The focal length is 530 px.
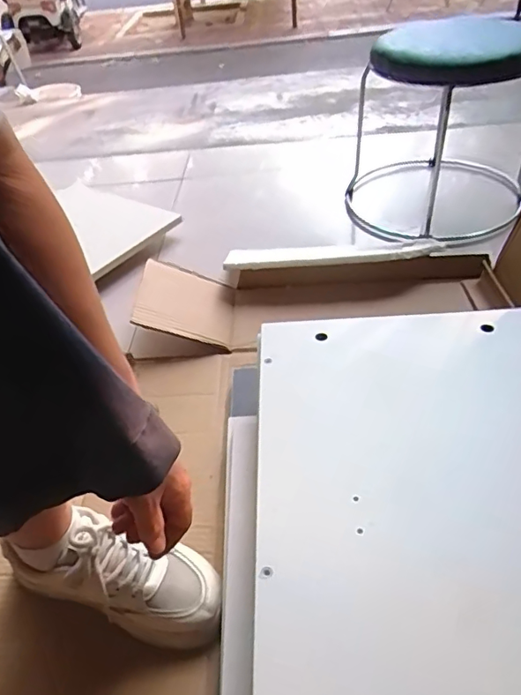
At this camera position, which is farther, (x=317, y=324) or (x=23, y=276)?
(x=317, y=324)

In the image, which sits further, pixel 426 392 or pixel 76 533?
pixel 426 392

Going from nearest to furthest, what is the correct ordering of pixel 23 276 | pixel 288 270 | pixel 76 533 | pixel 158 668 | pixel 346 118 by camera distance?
pixel 23 276 → pixel 76 533 → pixel 158 668 → pixel 288 270 → pixel 346 118

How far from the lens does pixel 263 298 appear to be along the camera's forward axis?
930 mm

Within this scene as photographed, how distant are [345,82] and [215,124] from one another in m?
0.54

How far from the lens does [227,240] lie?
1132 millimetres

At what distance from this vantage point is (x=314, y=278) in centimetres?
93.4

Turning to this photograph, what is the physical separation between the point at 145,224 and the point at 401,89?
98.4cm

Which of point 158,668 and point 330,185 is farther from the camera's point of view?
point 330,185

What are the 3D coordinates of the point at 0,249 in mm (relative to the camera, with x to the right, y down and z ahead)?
(-131, -49, 264)

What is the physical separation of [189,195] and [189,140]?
0.977 ft

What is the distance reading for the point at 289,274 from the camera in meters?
0.93

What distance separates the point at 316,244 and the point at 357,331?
1.502ft

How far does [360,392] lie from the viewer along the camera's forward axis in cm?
60.3

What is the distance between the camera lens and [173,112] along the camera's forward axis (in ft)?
5.49

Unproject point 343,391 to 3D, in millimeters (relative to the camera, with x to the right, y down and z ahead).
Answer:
(95, 50, 607)

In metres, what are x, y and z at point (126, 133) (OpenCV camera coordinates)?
(-0.408, -0.647, 1.633)

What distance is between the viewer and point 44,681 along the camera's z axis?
50.0 centimetres

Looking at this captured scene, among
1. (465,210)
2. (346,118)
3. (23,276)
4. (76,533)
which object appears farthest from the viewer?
(346,118)

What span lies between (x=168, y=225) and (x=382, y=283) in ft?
1.53

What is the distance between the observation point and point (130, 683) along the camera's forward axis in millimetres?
493

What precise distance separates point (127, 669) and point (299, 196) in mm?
1031

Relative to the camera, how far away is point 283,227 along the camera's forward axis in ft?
3.79
